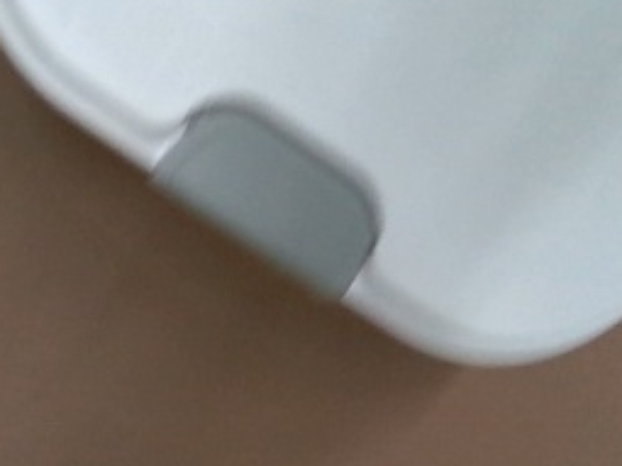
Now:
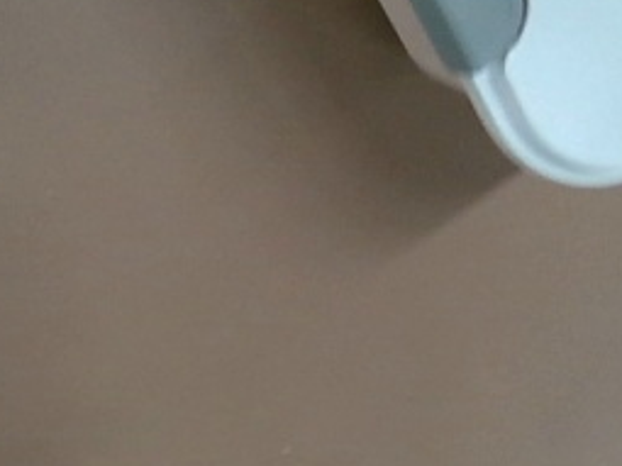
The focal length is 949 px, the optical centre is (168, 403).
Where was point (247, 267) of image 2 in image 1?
out of view
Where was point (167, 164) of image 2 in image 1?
[115, 415]
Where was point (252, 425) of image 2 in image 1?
out of view
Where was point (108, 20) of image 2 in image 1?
out of view
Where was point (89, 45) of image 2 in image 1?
out of view
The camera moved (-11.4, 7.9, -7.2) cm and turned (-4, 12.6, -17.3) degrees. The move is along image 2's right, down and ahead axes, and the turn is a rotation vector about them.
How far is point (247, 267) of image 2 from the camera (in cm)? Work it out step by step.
Match in image 1: out of view, so can't triangulate
Estimated depth ≈ 52.9 cm
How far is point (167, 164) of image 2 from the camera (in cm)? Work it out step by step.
Match in image 1: (115, 415)
Lens distortion: small
Without the rotation = (115, 415) rotated by (4, -12.6, 17.3) degrees = (-89, 299)
Disparity in x = -89 − 167 = -256 px
Pixels from centre = -89 − 168 = -257 px
Depth = (focal length × move right − pixels from centre × move ahead) / disparity = (949 × (-11.4) − (-257) × (-7.2)) / (-256) = (-10818.6 − 1850.4) / (-256) = -12669 / (-256) = 49.5 cm
